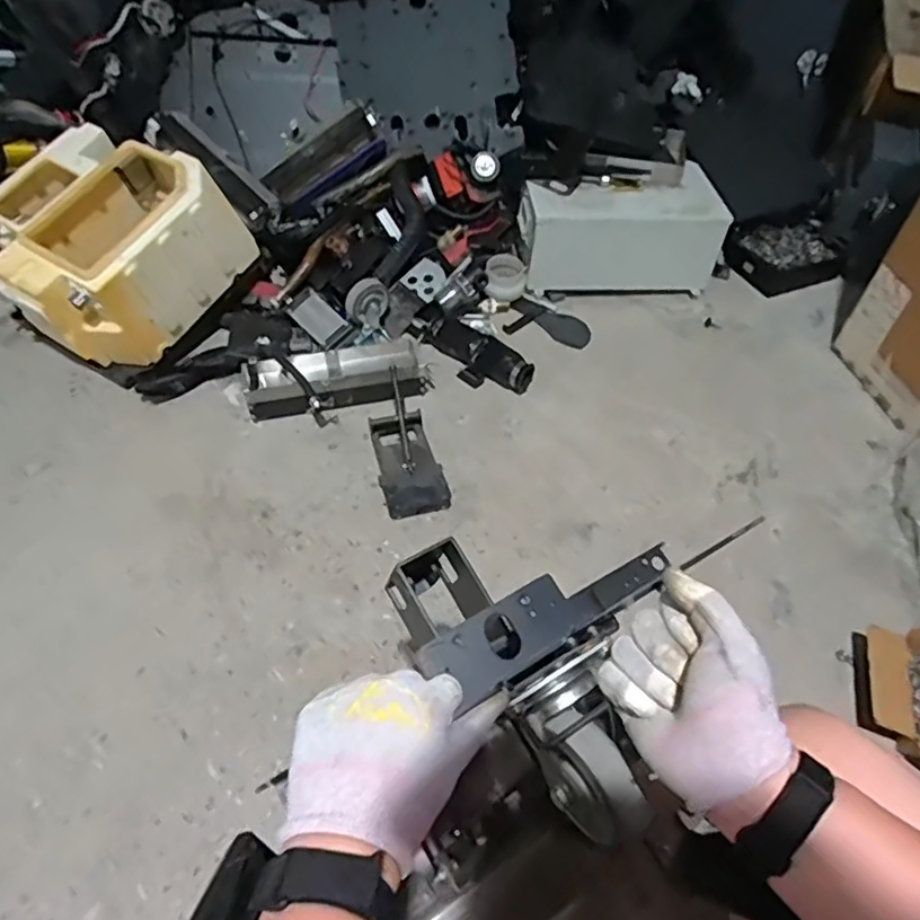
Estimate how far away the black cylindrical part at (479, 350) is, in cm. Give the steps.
Endpoints: (417, 317), (526, 391)
Real size ≈ 27.9 cm
Size in pixels = √((526 − 417)² + (391 − 317)²) = 132 px
Focal length ≈ 660 px
Depth = focal length × real size ÷ size in pixels = 660 × 27.9 ÷ 132 = 139.5 cm
